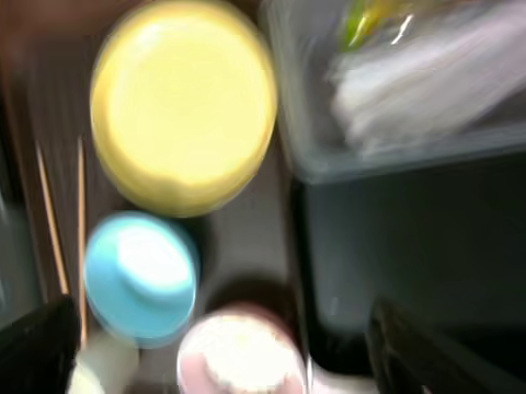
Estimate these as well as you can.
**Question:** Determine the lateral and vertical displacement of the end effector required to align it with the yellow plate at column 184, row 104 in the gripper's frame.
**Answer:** 37 millimeters left, 6 millimeters up

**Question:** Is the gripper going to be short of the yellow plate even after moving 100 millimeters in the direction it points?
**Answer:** Yep

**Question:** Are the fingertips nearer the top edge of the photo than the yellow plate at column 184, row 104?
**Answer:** Nope

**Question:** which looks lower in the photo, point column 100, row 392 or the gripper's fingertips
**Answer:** Point column 100, row 392

